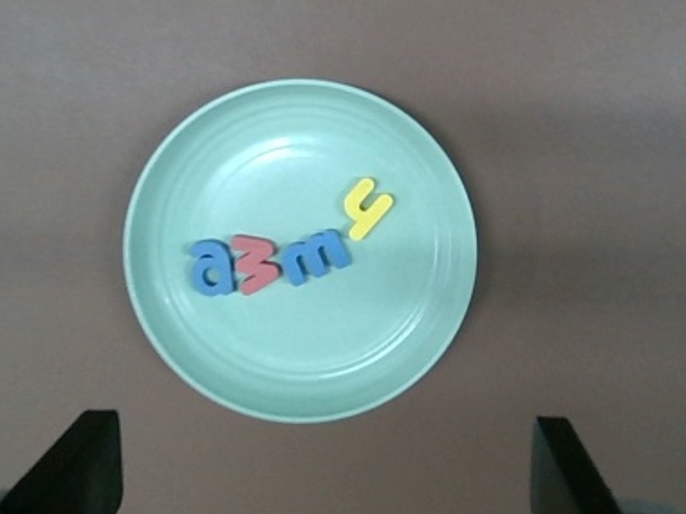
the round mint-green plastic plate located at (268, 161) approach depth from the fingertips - 10 inches
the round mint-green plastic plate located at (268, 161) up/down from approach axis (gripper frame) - 2 inches up
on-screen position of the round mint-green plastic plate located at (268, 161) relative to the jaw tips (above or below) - above
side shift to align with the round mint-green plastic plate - 2 inches left
